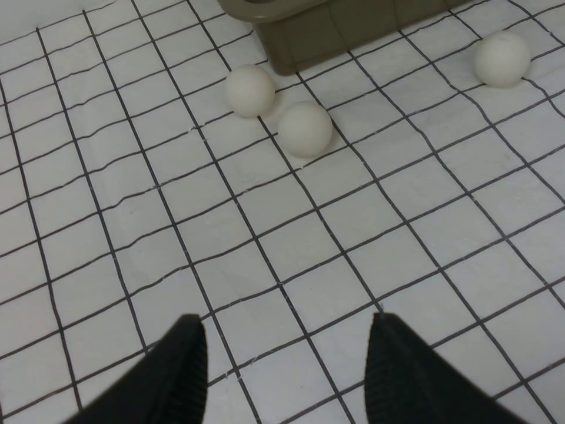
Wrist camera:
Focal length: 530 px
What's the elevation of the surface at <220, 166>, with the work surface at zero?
0.0 centimetres.
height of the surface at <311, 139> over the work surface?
2.1 centimetres.
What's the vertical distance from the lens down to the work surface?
32.3 centimetres.
